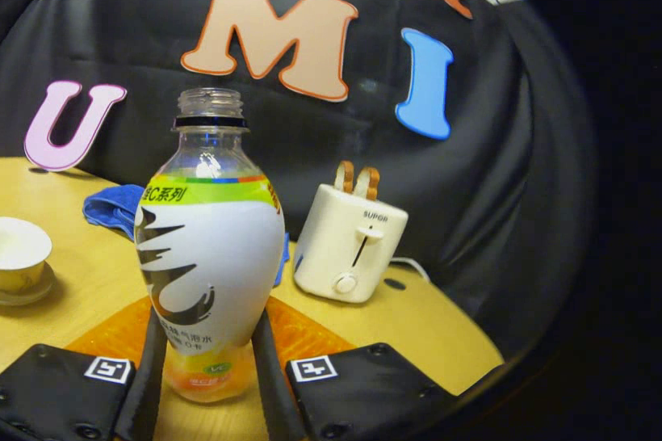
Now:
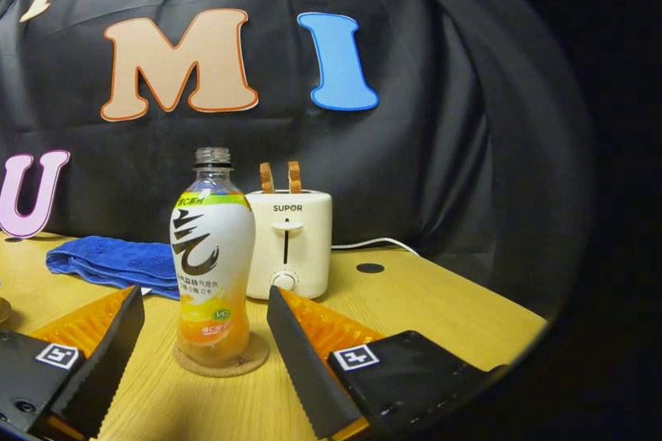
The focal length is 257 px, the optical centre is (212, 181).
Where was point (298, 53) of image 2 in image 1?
[394, 65]
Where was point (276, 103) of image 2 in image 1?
[362, 105]
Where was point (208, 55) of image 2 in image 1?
[311, 37]
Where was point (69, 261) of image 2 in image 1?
[113, 212]
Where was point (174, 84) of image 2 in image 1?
[269, 54]
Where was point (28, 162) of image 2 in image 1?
[75, 91]
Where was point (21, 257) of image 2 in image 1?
[46, 194]
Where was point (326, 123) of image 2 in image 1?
[400, 138]
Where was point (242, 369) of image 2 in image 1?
hidden
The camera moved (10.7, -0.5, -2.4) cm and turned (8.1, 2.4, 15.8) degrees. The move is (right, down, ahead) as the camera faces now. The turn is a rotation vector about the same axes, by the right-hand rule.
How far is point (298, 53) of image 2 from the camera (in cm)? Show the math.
In image 1: (394, 65)
Lens distortion: too large to triangulate
Estimated depth ~ 48.4 cm
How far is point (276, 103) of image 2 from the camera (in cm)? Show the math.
In image 1: (362, 105)
Lens distortion: too large to triangulate
Estimated depth ~ 50.6 cm
